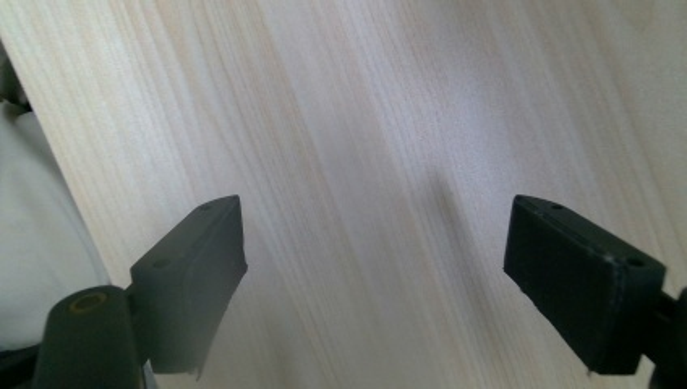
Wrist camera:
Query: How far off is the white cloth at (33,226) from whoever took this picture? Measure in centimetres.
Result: Approximately 22.7 centimetres
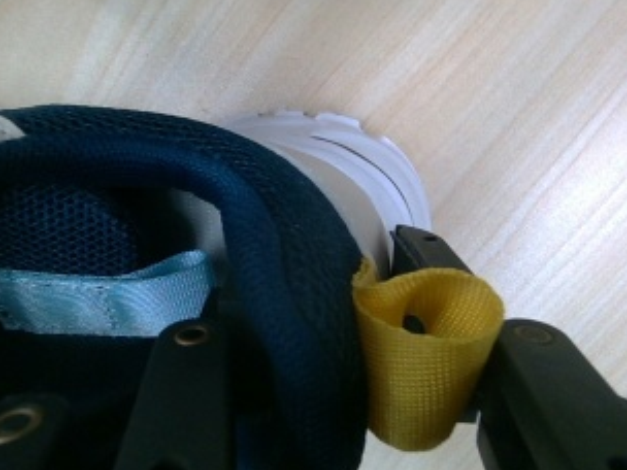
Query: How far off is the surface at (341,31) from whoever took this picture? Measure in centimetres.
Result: Approximately 14.7 centimetres
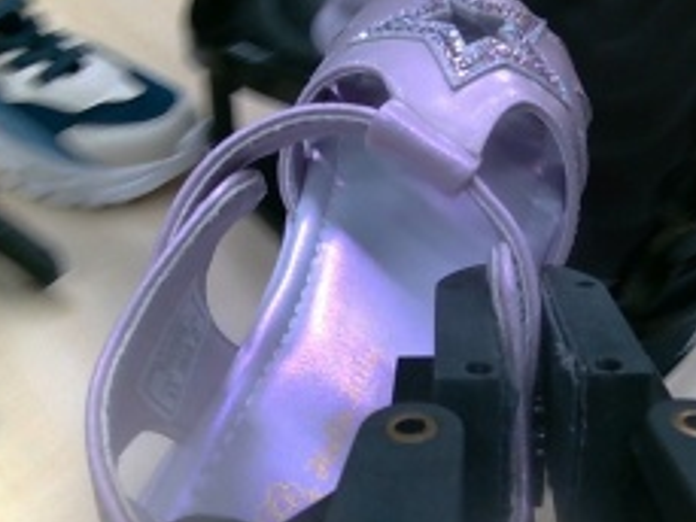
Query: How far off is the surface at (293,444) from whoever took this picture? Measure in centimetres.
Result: Approximately 12.1 centimetres
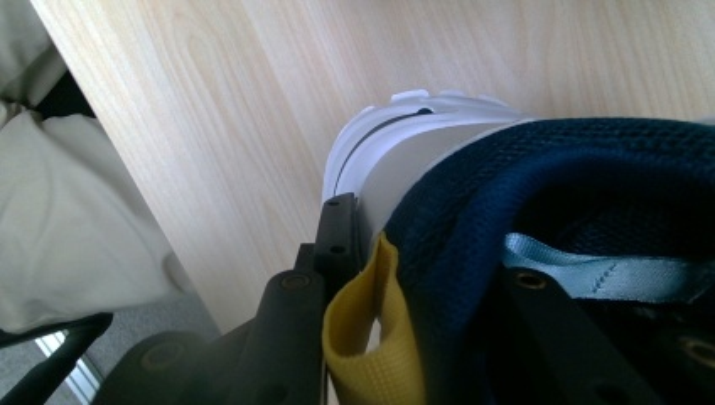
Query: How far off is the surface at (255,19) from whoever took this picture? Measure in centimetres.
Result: Approximately 20.4 centimetres
